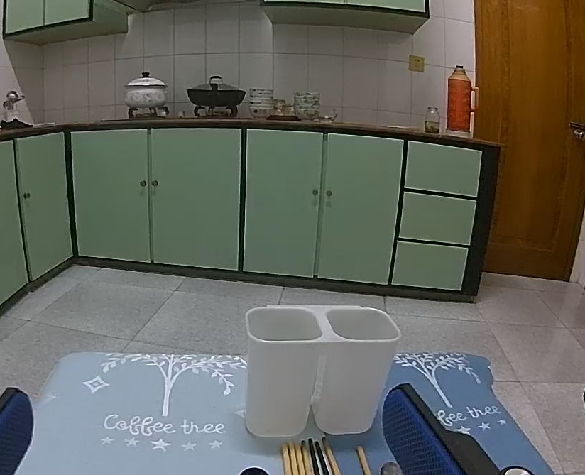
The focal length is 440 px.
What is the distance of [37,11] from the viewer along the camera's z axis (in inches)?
74.88

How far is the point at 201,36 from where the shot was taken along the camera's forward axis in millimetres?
2317

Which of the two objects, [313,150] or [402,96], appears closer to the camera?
[313,150]

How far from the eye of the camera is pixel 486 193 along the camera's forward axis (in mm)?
1897

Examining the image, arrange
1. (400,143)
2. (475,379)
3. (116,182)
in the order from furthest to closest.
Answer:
(116,182) → (400,143) → (475,379)

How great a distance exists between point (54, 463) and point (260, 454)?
20.7cm

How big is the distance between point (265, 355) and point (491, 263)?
8.287 ft

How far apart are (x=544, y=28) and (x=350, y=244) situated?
185.1 cm

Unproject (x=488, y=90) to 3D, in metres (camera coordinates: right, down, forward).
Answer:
(1.178, -0.852, 2.271)

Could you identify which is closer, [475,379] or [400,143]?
[475,379]

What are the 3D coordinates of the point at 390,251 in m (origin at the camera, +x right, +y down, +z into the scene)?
(0.463, 0.063, 2.025)

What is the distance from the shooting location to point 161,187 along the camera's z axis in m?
2.037

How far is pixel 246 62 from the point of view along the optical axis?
92.21 inches

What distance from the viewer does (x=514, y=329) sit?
1825mm

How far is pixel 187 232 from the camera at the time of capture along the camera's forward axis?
6.870 feet

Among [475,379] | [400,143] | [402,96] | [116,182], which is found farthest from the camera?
[402,96]

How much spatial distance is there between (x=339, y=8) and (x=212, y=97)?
776 mm

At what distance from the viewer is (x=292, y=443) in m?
0.412

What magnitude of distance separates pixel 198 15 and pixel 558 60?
2199mm

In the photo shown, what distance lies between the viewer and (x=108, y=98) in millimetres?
2452

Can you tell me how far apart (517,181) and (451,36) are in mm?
923

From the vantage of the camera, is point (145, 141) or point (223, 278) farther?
point (223, 278)

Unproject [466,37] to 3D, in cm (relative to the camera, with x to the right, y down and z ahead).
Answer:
(104.8, -114.5, 219.7)
